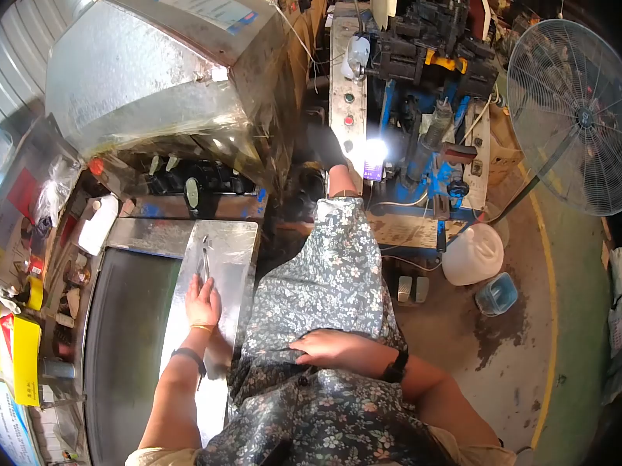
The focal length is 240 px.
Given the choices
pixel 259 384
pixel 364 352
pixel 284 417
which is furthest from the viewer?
pixel 259 384

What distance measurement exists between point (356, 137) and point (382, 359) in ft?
2.298

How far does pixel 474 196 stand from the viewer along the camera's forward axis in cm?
77.6

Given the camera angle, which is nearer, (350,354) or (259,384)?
(350,354)

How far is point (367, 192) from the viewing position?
0.895 metres

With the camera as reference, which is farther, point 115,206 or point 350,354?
point 115,206

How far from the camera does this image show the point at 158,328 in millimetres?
573

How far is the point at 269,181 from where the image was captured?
820 millimetres

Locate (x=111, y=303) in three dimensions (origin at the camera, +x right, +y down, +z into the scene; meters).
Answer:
(-0.712, 0.259, 0.614)

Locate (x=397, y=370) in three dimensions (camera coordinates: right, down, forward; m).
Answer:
(0.159, 0.246, 0.360)

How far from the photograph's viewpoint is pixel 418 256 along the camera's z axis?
4.452 feet

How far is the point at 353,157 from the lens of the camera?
81.4 cm

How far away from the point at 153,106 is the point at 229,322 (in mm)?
570

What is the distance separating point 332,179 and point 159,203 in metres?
0.728

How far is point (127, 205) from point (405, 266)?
4.981 feet

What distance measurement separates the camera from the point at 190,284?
60.0cm

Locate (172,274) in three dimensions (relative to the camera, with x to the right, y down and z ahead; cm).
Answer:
(-43.4, 13.2, 65.5)

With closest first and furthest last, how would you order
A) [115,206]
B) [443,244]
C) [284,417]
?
[284,417] < [443,244] < [115,206]

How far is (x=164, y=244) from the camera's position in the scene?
2.248ft

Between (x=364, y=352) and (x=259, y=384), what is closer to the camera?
(x=364, y=352)

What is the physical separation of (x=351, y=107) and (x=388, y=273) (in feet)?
3.121

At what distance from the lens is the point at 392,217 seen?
0.933 meters

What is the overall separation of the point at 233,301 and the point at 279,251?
20.03 inches
